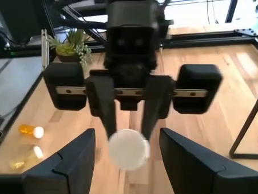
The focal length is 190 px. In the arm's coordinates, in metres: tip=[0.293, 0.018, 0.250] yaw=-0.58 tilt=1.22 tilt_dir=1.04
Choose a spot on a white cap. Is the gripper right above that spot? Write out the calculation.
White cap: pixel (127, 149)
Going straight down, the gripper lands at: (132, 152)
Offset right in the image: about -0.003 m
Offset up in the image: about 0.003 m
Image right, in the arm's axes = (cos(yaw), sin(yaw)) = (cos(-0.58), sin(-0.58)) = (0.836, -0.548)
Image up, in the arm's axes = (-sin(yaw), cos(yaw)) = (0.548, 0.836)
Move = offset right * image right + offset up * image up = -0.003 * (0.836, -0.548) + 0.003 * (0.548, 0.836) = (-0.001, 0.004) m
New position = tip + move = (0.293, 0.018) + (-0.001, 0.004) = (0.292, 0.022) m
Length of the move = sqrt((-0.001)^2 + 0.004^2) = 0.004 m
Lined up (within 0.02 m)? 0.004 < 0.02, so yes
